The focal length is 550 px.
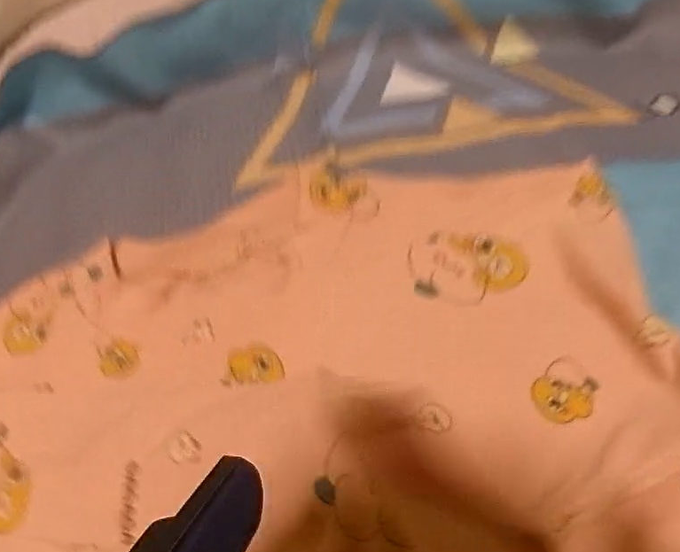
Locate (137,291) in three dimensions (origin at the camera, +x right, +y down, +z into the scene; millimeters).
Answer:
(-108, 7, 275)

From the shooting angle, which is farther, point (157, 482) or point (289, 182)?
point (289, 182)

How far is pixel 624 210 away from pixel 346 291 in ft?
0.515

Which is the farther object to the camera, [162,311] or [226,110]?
[226,110]

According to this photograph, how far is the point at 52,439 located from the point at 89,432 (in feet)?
0.076

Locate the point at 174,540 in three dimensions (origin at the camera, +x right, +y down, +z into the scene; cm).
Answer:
(-3.1, 4.4, 8.3)

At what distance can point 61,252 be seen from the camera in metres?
0.311

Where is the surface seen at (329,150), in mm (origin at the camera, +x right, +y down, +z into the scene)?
(-9, -77, 333)

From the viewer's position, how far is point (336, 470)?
0.195m

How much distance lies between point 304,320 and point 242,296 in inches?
1.42

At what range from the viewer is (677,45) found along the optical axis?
1.140 ft

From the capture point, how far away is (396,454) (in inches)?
7.74

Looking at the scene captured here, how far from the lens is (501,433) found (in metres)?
0.195

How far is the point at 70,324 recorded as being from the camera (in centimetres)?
27.1

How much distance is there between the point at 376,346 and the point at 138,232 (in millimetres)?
168

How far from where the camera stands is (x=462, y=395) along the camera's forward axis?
20.9 centimetres

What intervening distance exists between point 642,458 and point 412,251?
0.142 meters

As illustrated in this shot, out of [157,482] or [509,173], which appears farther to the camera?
[509,173]

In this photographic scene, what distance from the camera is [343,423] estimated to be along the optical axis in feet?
0.682

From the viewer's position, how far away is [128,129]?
0.380 m

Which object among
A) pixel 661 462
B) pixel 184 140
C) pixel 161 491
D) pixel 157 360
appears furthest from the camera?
pixel 184 140

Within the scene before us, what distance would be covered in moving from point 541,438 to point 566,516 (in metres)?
0.033

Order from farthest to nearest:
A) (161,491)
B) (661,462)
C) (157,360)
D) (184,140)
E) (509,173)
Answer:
(184,140) > (509,173) > (157,360) > (161,491) > (661,462)
